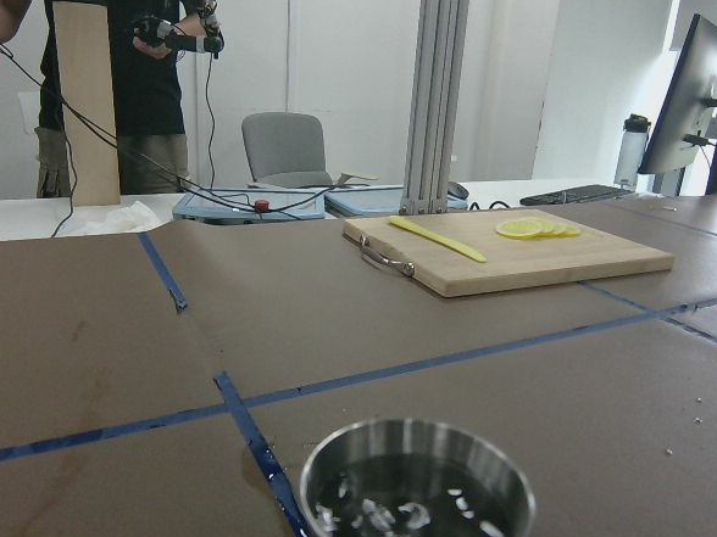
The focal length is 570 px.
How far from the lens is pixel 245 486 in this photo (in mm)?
283

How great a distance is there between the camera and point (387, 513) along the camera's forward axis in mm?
270

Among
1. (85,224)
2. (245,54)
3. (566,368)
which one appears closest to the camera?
(566,368)

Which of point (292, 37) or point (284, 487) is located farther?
point (292, 37)

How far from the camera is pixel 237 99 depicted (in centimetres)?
255.6

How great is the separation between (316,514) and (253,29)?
2.548 meters

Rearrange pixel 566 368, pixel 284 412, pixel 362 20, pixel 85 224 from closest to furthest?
1. pixel 284 412
2. pixel 566 368
3. pixel 85 224
4. pixel 362 20

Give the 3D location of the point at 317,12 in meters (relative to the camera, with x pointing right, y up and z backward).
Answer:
(-0.188, 1.179, -2.601)

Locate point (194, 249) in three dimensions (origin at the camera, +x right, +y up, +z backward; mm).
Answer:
(-182, 22, -631)

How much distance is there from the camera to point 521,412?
14.22 inches

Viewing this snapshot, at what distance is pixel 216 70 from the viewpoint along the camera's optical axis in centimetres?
247.0

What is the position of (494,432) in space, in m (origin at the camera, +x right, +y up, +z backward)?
(0.081, -0.098, -0.338)

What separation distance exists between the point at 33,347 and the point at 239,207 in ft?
2.339

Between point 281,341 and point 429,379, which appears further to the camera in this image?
point 281,341

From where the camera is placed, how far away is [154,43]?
1347 mm

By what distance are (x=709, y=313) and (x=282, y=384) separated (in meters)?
0.429

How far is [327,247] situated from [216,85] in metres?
2.066

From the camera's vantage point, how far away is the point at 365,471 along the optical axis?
29.8cm

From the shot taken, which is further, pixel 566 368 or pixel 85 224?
pixel 85 224

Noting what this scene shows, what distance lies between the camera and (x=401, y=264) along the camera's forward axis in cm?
59.1

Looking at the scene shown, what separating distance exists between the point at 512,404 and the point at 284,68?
2.502m

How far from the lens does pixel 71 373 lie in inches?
14.68

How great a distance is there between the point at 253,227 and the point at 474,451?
48.4cm
